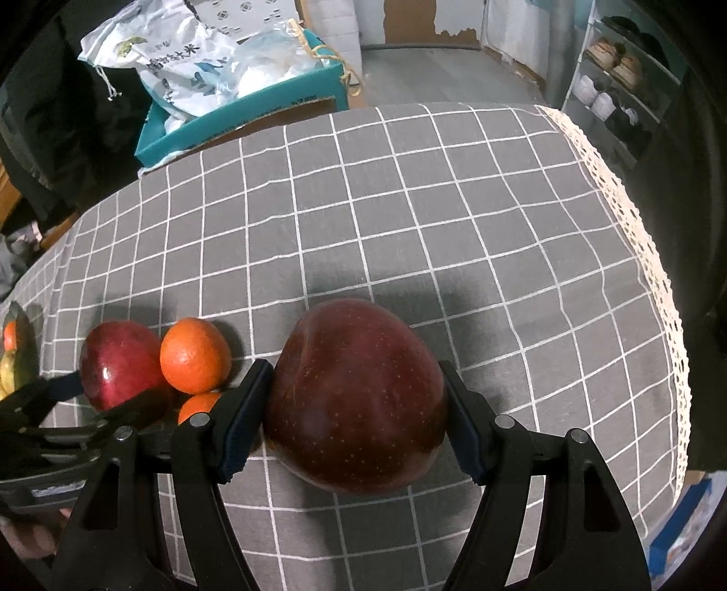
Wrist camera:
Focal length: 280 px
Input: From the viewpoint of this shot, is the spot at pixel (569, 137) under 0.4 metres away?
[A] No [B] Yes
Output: B
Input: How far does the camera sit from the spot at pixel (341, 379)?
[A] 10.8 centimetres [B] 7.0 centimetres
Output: B
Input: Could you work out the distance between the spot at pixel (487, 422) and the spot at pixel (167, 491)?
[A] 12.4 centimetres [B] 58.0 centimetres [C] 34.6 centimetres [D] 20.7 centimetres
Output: D
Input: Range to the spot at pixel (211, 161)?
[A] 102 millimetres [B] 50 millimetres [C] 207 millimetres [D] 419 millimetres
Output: C
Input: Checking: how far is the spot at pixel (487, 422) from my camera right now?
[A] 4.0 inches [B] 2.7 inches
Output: B
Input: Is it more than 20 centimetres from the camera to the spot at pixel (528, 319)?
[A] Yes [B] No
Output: B
